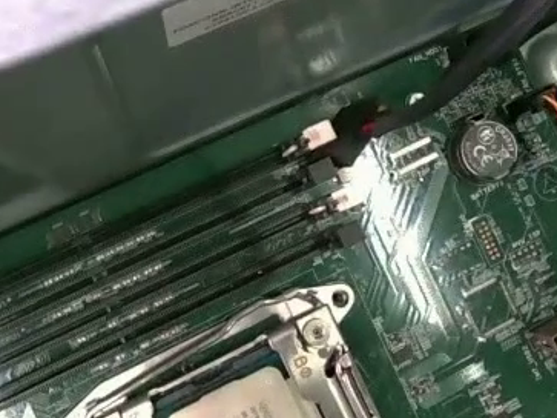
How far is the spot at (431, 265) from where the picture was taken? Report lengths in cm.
Roughly 20.4 cm.

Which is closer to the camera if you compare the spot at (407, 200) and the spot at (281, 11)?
The spot at (281, 11).

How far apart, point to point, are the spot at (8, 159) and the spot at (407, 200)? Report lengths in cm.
Roughly 12.9 cm.

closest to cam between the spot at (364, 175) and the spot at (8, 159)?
The spot at (8, 159).

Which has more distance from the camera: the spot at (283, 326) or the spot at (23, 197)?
The spot at (283, 326).

